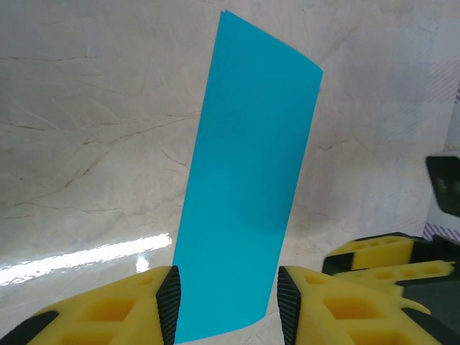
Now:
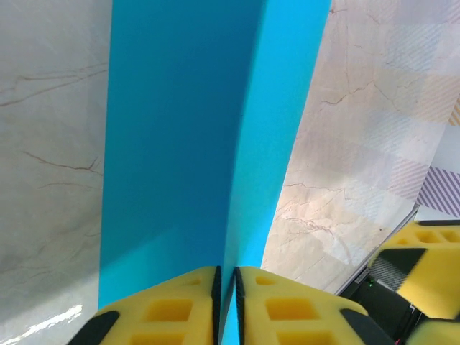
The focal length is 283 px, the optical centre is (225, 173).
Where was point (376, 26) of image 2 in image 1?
[352, 100]
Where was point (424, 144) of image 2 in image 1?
[413, 198]
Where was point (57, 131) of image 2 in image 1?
[175, 142]
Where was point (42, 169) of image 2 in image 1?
[166, 160]
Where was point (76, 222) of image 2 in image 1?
[174, 195]
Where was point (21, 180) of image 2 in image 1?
[157, 164]
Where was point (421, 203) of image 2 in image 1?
hidden
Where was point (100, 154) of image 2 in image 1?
[191, 157]
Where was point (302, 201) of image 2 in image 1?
[306, 221]
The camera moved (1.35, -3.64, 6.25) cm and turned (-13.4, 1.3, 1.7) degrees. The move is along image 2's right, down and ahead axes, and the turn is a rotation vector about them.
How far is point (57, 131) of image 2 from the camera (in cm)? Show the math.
Match in image 1: (175, 142)
Lens distortion: small
With the camera's turn undone = (175, 142) rotated by (13.4, -1.3, -1.7) degrees = (163, 73)
Parallax in x = 163 - 57 = 106 px
Pixels from centre = 163 - 225 = -62 px
Depth = (focal length * move right - pixels from centre * move ahead) / parallax = (283 * 1.35 - (-62) * 6.25) / 106 = (382.05 - (-387.5)) / 106 = 769.55 / 106 = 7.3 cm
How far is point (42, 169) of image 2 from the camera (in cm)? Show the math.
Match in image 1: (166, 160)
Lens distortion: small
With the camera's turn undone = (166, 160) rotated by (13.4, -1.3, -1.7) degrees = (155, 93)
Parallax in x = 155 - 42 = 113 px
Pixels from centre = 155 - 225 = -70 px
Depth = (focal length * move right - pixels from centre * move ahead) / parallax = (283 * 1.35 - (-70) * 6.25) / 113 = (382.05 - (-437.5)) / 113 = 819.55 / 113 = 7.3 cm
